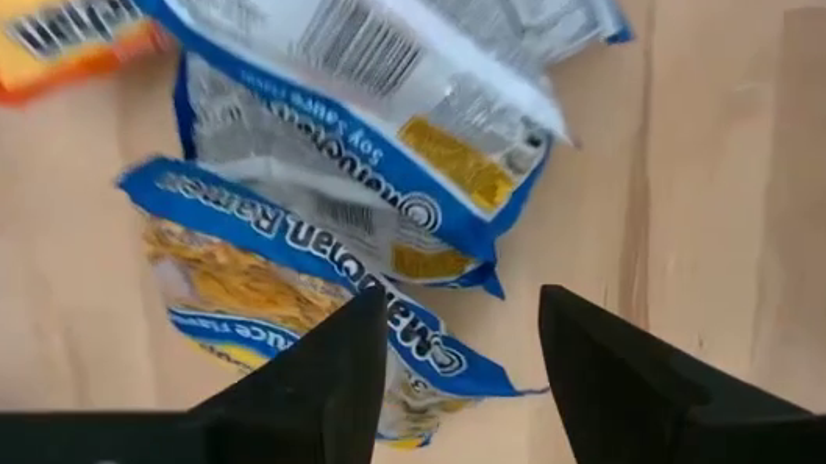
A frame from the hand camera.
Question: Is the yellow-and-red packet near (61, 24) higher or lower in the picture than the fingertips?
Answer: higher

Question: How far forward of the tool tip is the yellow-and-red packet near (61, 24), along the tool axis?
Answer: approx. 0.096 m

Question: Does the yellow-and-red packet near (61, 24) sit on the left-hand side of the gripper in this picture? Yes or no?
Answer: yes

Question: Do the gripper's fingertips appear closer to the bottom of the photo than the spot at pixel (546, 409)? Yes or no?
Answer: no

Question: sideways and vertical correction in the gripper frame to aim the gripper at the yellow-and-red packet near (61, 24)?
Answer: 0.140 m left and 0.057 m up

